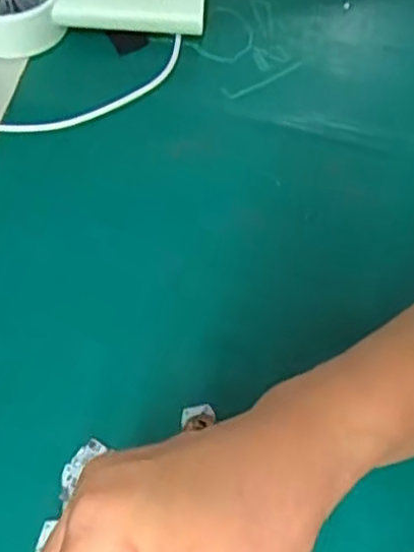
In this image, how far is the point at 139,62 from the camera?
0.51m

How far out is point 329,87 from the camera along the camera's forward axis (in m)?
0.49

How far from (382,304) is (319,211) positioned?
0.07 metres

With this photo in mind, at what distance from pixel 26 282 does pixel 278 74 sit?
0.23m

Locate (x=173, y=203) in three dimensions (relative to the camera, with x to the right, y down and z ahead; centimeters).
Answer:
(-2.1, -4.6, 44.7)

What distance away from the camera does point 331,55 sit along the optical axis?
51.2cm

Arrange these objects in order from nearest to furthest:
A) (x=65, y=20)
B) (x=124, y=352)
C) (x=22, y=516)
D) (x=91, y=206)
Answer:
(x=22, y=516)
(x=124, y=352)
(x=91, y=206)
(x=65, y=20)

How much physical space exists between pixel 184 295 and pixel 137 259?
0.04m

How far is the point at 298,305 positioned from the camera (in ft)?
1.38

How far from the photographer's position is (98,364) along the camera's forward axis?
40.4 cm

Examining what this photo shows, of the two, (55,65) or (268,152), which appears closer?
(268,152)

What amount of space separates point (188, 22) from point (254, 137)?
10.8 cm

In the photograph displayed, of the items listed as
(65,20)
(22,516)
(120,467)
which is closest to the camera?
(120,467)

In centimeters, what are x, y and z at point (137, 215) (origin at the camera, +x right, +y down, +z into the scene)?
(-4.4, -3.9, 44.5)

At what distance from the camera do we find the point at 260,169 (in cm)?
45.5

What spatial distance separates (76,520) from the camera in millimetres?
224

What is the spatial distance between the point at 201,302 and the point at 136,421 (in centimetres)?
8.1

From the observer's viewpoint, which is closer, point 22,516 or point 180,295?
point 22,516

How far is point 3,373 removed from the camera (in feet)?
1.33

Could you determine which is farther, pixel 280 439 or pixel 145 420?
pixel 145 420

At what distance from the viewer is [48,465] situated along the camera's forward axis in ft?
1.25

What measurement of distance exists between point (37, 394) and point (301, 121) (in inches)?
9.64

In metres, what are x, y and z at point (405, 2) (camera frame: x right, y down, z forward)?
(0.155, -0.214, 0.533)
